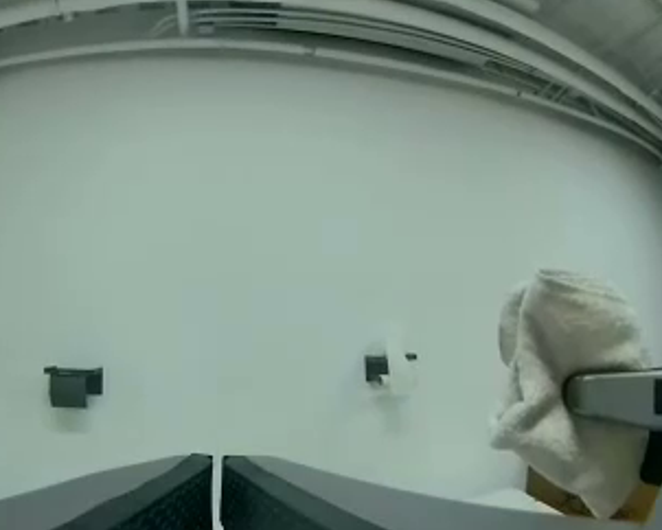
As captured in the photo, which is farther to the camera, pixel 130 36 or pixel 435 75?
pixel 435 75

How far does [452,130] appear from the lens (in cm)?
182.0

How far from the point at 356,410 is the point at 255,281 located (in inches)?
25.99

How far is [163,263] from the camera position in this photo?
3.767ft

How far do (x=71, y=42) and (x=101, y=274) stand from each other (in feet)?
4.313

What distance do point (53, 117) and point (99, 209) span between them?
1.876 ft

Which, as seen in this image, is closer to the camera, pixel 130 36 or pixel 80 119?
pixel 80 119

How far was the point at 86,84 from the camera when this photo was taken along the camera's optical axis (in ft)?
3.900

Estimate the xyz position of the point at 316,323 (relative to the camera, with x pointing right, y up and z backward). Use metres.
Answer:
(-0.051, -0.228, -1.316)

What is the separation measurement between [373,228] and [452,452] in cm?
106.4

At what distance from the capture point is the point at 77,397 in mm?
838

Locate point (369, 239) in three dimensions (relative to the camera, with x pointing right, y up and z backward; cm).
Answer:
(16.5, 10.8, -147.9)

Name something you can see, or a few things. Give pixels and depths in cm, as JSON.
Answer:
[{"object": "toilet paper holder", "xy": [380, 366], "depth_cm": 129.3}]

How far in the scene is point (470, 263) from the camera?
5.424ft

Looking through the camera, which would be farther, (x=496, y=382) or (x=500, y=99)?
(x=500, y=99)

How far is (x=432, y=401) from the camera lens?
1440mm

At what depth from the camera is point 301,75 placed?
1573 mm

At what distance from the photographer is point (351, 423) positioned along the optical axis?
128.5 cm
